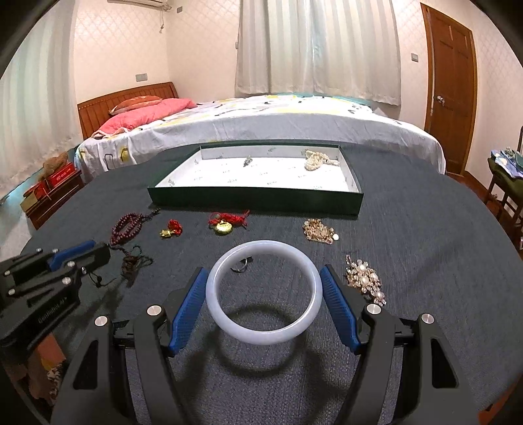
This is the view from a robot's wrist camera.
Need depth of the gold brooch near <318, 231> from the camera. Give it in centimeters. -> 22.7 cm
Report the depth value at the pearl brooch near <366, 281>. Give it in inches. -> 6.0 in
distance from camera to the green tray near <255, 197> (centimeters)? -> 26.6 cm
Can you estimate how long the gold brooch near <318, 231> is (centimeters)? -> 4.2 cm
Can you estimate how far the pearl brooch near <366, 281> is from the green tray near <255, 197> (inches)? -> 6.8 in
